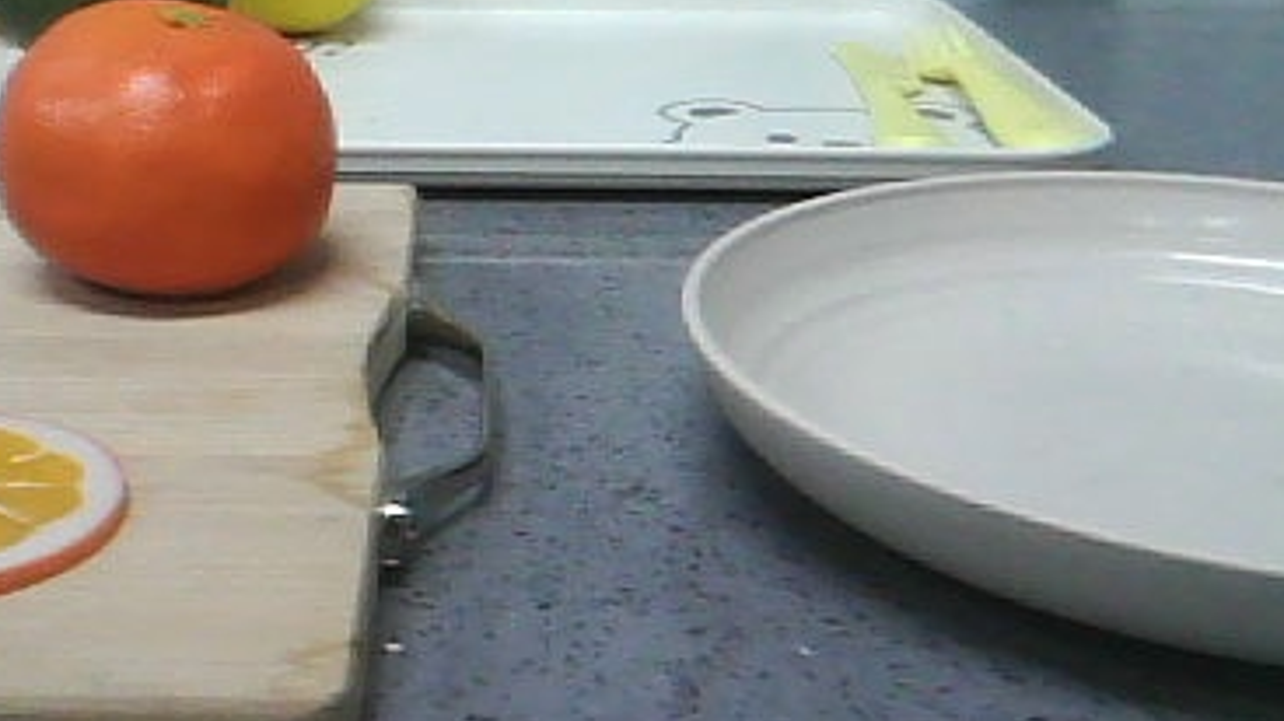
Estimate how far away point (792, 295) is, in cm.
36.9
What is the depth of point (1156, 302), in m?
0.39
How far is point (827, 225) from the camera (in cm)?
38.1
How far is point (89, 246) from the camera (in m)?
0.34
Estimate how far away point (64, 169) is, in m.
0.33
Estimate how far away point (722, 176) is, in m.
0.47
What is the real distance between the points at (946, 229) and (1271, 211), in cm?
7.1
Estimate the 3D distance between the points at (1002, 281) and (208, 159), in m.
0.18
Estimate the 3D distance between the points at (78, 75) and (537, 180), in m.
0.17
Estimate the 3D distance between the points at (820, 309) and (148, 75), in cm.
14.9
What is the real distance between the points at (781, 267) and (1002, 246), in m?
0.06
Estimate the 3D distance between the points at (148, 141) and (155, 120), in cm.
0.4
